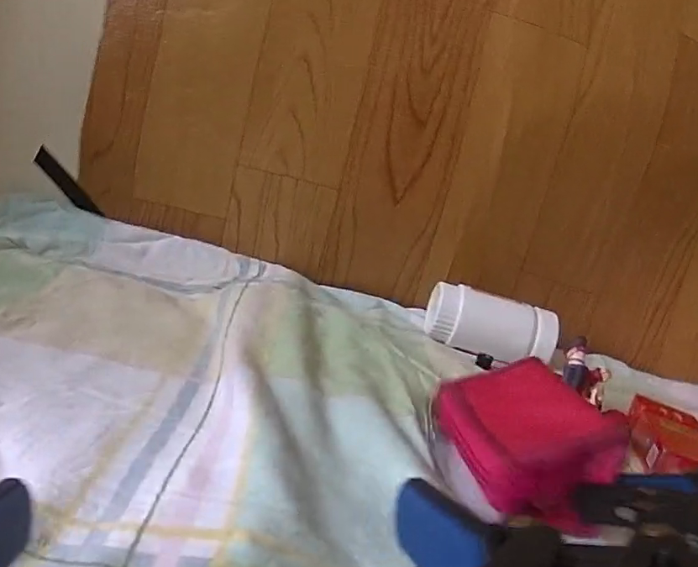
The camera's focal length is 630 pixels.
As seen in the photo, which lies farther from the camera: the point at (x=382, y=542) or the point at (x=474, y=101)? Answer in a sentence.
For the point at (x=382, y=542) versus the point at (x=474, y=101), the deeper object is the point at (x=474, y=101).
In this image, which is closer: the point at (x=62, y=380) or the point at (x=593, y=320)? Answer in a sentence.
Of the point at (x=593, y=320) and the point at (x=62, y=380), the one nearer the lens is the point at (x=62, y=380).
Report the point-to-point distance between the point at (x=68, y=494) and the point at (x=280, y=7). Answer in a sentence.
The point at (x=68, y=494) and the point at (x=280, y=7) are 42.5 centimetres apart.
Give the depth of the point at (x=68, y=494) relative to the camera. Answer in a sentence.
The distance between the lens and the point at (x=68, y=494) is 19.9 centimetres.
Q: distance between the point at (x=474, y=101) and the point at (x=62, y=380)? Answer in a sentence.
Going straight from the point at (x=474, y=101) to the point at (x=62, y=380) covers 39.0 centimetres.
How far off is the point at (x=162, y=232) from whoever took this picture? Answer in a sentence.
The point at (x=162, y=232) has a depth from the camera of 54.0 centimetres.
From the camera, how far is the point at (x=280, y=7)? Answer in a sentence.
Seen from the camera, the point at (x=280, y=7) lies at a depth of 48.8 centimetres.
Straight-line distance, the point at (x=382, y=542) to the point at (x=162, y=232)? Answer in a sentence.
The distance separating the point at (x=382, y=542) and the point at (x=162, y=232) is roughly 39.3 centimetres.
